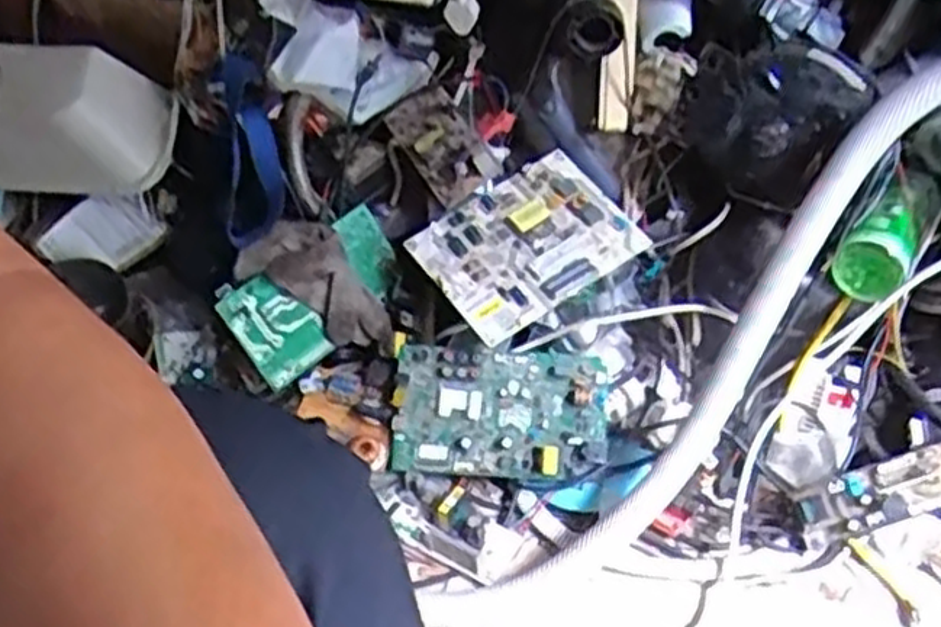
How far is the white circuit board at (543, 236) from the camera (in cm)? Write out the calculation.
Edges: (447, 299), (607, 196)
True size: about 18.7 cm
Size in the image = sqrt((607 - 447)^2 + (299 - 196)^2) = 190 px
Focal length: about 950 px
Distance = focal length * true size / size in the image = 950 * 18.7 / 190 = 93.5 cm
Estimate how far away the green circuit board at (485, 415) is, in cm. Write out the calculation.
Edges: (394, 413), (609, 423)
True size: about 21.4 cm
Size in the image = sqrt((609 - 394)^2 + (423 - 413)^2) = 215 px
Distance = focal length * true size / size in the image = 950 * 21.4 / 215 = 94.6 cm
